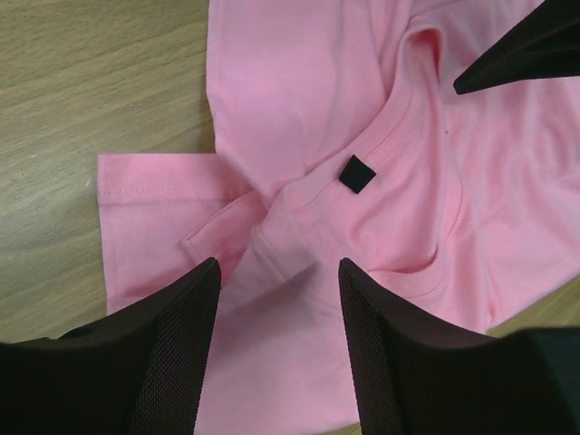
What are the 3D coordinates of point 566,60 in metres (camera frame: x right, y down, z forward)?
(0.119, -0.070, 0.153)

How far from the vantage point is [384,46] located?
20.5 centimetres

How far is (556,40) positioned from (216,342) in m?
0.199

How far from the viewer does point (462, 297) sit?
0.773 feet

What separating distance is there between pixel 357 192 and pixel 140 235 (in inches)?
4.56

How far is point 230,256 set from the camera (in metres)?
0.182

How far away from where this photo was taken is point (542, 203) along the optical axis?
0.865ft

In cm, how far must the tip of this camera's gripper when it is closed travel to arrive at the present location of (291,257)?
3.3

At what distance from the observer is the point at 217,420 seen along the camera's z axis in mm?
188

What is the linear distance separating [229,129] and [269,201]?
4.1 centimetres

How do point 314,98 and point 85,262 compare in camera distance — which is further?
point 314,98

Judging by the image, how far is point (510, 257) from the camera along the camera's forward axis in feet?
0.842

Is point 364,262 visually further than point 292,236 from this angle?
Yes

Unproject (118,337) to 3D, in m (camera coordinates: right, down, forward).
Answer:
(-0.035, 0.023, 0.070)

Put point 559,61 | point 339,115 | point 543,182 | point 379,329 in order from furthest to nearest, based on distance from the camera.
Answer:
point 543,182
point 339,115
point 559,61
point 379,329

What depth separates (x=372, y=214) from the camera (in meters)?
0.210

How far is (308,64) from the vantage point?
19.0 cm

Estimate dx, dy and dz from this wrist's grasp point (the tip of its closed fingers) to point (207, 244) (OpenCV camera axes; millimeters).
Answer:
(-37, -5, 29)

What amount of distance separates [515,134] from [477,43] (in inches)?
2.68

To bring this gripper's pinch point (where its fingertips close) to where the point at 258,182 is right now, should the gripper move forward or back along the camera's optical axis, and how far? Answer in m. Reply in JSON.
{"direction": "forward", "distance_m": 0.025}

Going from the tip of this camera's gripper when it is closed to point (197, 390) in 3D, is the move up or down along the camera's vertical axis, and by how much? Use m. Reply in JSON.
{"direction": "down", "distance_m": 0.038}

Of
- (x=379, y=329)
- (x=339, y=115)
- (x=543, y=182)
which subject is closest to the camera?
(x=379, y=329)

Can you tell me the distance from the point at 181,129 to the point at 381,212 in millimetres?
122

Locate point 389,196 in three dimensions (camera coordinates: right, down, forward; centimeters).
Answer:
(5.8, -1.6, 21.4)

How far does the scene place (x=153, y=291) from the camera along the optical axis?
0.171m

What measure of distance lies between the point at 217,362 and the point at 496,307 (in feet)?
0.646

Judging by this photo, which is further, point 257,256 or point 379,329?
point 257,256
